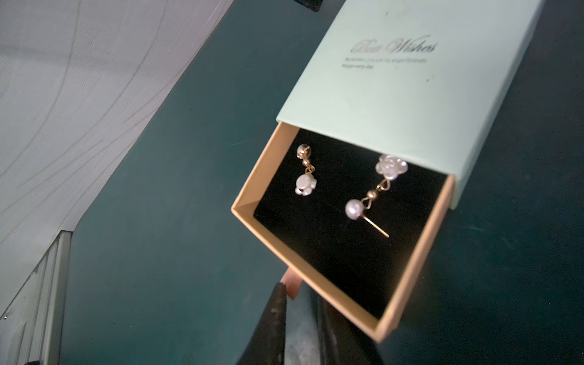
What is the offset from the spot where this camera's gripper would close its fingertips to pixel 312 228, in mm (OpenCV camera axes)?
(6, -27, 17)

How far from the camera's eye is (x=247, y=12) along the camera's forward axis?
0.325 m

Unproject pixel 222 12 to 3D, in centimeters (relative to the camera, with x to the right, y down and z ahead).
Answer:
(-13.3, -29.5, 38.6)

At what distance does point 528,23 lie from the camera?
2.88 inches

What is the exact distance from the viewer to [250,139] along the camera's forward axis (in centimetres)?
19.2

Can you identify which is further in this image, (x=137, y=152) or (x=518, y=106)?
(x=137, y=152)

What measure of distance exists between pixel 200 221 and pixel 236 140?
3.10 inches

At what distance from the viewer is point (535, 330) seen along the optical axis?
0.228ft

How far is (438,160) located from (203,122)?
25.4 cm

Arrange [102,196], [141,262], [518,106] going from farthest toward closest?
1. [102,196]
2. [141,262]
3. [518,106]

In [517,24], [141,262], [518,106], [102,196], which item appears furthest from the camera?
[102,196]

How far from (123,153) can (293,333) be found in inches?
17.13

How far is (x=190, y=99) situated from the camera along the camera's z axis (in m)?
0.309

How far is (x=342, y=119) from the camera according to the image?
9.7 centimetres

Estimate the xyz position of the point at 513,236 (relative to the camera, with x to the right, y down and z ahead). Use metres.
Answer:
(0.087, 0.021, 0.081)

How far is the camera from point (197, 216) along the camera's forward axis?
190 mm

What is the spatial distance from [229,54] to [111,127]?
0.247 m

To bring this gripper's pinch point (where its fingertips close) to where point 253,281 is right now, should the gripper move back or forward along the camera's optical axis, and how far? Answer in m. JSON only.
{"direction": "forward", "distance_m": 0.038}

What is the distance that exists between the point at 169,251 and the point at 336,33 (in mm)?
214

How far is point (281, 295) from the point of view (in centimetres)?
9.0

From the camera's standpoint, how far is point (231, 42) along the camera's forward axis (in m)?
0.312

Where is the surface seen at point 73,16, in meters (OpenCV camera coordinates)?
(-0.305, -0.211, 0.283)

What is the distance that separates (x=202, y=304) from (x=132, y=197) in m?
0.216

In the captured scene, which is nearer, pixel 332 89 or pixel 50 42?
pixel 332 89

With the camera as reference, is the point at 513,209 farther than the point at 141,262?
No

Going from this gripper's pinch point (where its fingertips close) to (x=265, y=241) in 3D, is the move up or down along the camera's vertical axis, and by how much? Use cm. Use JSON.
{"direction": "up", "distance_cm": 2.2}

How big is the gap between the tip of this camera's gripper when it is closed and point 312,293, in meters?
0.019
